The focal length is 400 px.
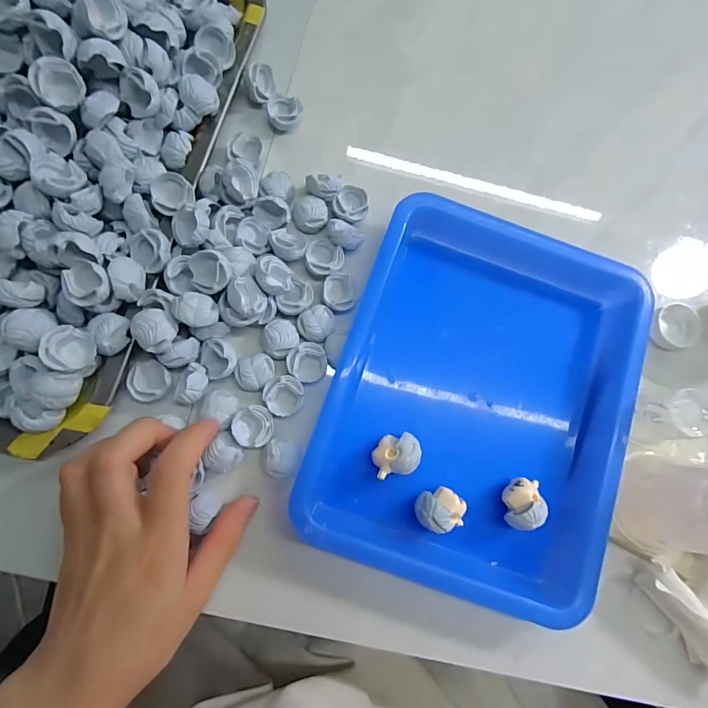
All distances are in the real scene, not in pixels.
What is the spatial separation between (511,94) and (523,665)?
38.7 centimetres

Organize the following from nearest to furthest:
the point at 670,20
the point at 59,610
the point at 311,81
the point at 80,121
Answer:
the point at 59,610
the point at 80,121
the point at 311,81
the point at 670,20

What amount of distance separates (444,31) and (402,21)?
0.03m

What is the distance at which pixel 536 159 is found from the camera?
0.979 feet

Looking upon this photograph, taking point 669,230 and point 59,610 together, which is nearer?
point 59,610

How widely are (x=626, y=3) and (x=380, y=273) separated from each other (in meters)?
0.33

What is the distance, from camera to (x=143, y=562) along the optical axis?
185mm

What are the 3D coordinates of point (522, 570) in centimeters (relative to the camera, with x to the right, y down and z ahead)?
(9.8, 12.7, 23.6)

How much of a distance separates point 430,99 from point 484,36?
0.07 m

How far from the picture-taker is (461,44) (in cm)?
31.2

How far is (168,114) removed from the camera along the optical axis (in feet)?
0.81

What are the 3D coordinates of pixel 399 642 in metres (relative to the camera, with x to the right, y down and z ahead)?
(0.026, 0.170, 0.236)

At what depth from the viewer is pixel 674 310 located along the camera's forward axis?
0.28m

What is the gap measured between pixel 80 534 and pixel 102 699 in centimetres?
7.0

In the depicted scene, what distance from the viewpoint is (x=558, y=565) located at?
231 millimetres

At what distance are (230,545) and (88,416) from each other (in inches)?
4.18

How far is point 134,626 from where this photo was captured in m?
0.18

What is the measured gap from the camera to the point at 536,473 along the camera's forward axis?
0.25 meters

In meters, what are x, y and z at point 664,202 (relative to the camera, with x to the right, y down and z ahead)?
(0.235, -0.114, 0.304)

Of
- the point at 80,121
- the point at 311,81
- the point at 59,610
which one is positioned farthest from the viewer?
the point at 311,81

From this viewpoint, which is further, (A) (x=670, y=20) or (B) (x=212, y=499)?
(A) (x=670, y=20)

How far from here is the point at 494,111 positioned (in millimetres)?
303
